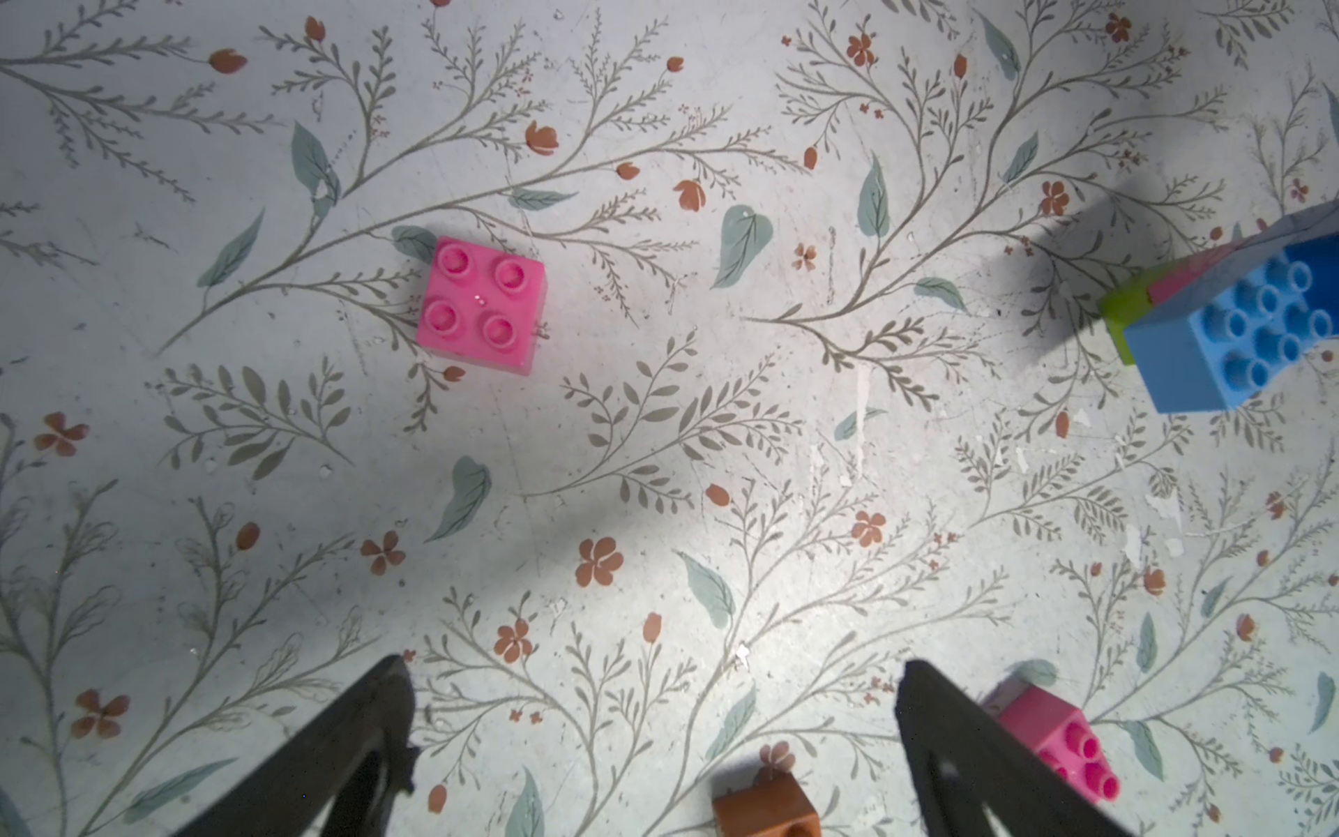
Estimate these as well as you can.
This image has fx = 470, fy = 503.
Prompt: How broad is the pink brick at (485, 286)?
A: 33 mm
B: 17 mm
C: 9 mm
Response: A

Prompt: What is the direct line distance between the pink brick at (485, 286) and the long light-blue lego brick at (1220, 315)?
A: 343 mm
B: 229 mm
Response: B

